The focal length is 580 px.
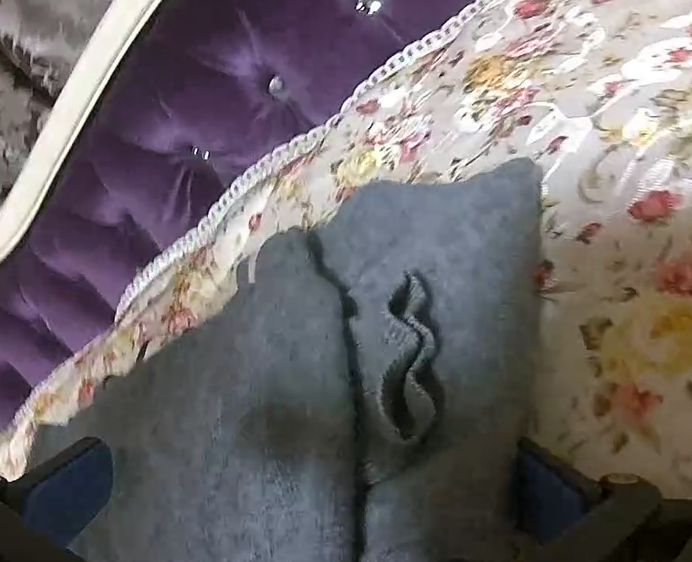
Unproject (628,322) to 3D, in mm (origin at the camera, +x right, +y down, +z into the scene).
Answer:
(71, 9, 134)

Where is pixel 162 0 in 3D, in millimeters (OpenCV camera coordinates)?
(-137, -218, 398)

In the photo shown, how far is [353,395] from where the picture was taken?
160 mm

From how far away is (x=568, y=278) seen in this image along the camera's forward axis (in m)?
0.16

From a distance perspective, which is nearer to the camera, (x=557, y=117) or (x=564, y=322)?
(x=564, y=322)

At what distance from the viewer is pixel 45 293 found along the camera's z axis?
0.56 meters

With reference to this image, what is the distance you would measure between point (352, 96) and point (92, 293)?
32.7 cm

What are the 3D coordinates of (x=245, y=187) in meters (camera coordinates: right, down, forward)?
(-0.073, -0.070, 0.427)

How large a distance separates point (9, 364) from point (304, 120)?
1.500ft

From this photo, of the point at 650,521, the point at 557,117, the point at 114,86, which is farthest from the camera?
the point at 114,86

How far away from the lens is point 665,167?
15.2 centimetres

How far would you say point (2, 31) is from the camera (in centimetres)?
40.8

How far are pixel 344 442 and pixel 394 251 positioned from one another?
0.08 metres

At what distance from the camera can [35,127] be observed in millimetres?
499

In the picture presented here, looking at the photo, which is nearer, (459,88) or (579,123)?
(579,123)

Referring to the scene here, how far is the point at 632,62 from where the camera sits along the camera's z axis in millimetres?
192

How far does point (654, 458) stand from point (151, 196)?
1.443 ft

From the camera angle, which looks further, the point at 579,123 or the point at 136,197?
the point at 136,197

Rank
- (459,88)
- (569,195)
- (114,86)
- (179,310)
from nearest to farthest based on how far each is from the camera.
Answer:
(569,195)
(459,88)
(179,310)
(114,86)

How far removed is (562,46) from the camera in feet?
0.78

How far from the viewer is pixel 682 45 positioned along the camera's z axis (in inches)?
6.93

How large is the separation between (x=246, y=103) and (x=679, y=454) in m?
0.38

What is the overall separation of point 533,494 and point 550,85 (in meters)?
0.18
